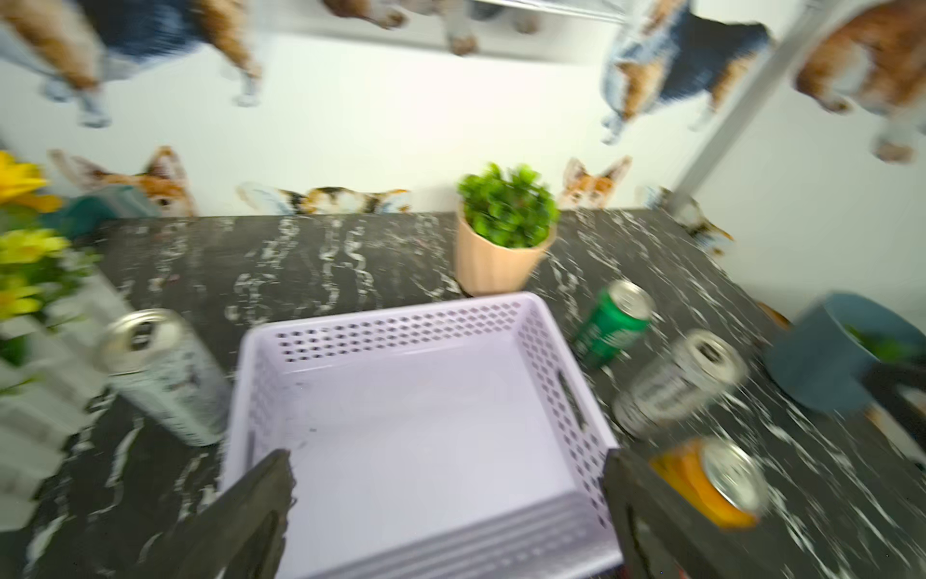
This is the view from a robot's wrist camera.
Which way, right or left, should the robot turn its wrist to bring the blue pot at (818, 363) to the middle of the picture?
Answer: right
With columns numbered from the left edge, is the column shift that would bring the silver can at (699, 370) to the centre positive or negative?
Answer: negative
